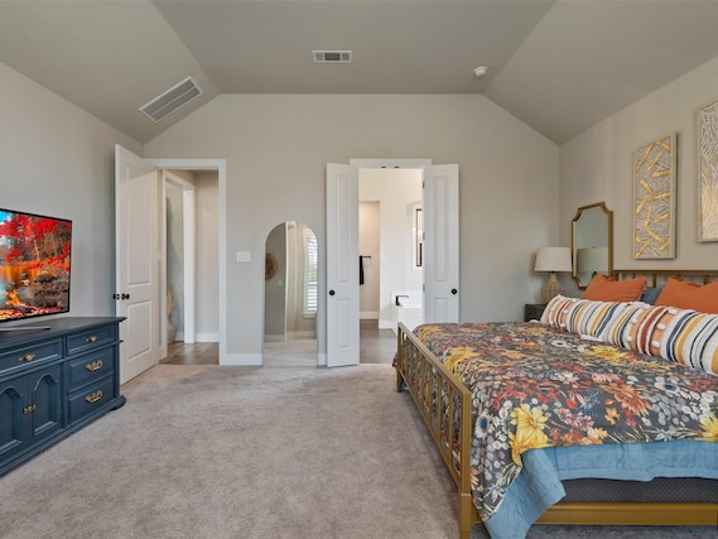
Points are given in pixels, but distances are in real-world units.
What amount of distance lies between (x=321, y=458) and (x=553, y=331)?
195cm

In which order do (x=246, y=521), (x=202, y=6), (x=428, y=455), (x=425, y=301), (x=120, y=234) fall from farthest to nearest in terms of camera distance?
(x=425, y=301) → (x=120, y=234) → (x=202, y=6) → (x=428, y=455) → (x=246, y=521)

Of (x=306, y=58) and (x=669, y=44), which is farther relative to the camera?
(x=306, y=58)

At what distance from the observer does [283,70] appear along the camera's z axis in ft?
12.4

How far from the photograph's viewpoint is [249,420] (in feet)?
8.99

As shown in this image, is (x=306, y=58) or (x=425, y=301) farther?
(x=425, y=301)

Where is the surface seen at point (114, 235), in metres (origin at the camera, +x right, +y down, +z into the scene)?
(-2.58, -0.36, 3.79)

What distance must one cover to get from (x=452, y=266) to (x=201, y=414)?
2.96m

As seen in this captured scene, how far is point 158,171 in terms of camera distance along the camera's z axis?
441cm

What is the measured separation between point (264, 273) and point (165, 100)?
6.92ft

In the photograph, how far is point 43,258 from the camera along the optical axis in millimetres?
2549

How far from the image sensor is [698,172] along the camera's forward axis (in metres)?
2.68

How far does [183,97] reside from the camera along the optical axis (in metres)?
3.93

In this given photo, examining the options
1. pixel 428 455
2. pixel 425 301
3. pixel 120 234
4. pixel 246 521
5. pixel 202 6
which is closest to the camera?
pixel 246 521

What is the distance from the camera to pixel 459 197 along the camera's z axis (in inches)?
174

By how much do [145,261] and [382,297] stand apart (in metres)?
3.93

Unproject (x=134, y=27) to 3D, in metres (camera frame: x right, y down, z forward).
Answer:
(-1.76, -1.90, 2.82)

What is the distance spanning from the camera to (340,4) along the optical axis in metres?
2.86

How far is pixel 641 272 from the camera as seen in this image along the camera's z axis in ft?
10.5

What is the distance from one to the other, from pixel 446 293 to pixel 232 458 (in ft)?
9.35

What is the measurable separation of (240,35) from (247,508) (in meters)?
3.58

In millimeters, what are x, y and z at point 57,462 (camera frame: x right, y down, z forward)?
(-1805, 1156, 2149)

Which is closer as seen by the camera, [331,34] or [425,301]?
[331,34]
